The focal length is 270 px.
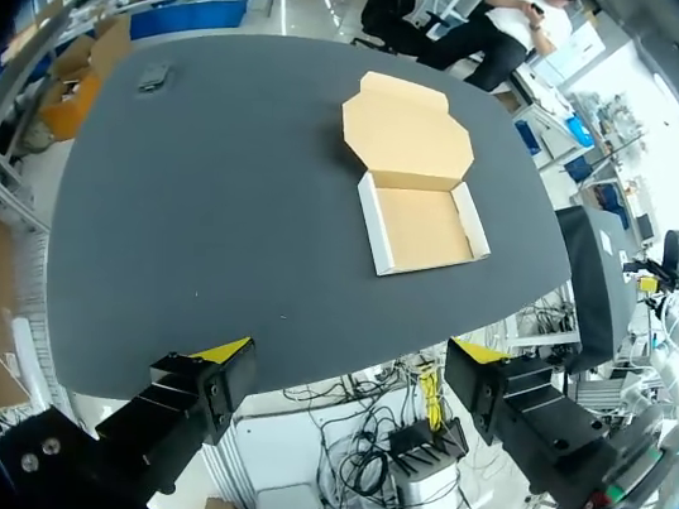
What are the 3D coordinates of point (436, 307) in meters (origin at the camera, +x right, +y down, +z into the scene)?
(0.149, 0.082, 0.385)

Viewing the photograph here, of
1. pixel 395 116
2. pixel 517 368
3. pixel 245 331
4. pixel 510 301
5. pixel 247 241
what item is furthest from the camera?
pixel 510 301

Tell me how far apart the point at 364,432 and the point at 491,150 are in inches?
42.32

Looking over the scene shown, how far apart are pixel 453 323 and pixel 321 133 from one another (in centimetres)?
37.8

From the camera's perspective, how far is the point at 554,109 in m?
1.03

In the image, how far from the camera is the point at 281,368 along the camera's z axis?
294mm

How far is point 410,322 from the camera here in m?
0.36

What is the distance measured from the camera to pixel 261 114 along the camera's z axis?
387mm

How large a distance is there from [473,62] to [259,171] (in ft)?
12.19

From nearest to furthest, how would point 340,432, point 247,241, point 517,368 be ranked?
point 517,368, point 247,241, point 340,432

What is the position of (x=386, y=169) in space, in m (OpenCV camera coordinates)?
(0.069, -0.127, 0.382)

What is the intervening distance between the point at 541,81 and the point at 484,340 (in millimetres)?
1786

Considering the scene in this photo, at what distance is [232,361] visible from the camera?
0.281 feet

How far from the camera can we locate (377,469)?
846mm

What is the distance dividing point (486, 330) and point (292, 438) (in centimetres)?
119.5

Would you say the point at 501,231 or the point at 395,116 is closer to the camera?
the point at 395,116

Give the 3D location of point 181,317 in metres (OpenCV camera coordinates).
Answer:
(-0.190, 0.076, 0.273)

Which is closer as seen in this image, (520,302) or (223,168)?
(223,168)

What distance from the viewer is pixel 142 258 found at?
0.895ft

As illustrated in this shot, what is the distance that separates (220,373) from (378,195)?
0.37 m

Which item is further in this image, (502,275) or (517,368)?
(502,275)

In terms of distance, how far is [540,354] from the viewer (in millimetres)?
1317

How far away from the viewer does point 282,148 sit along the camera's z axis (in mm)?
380
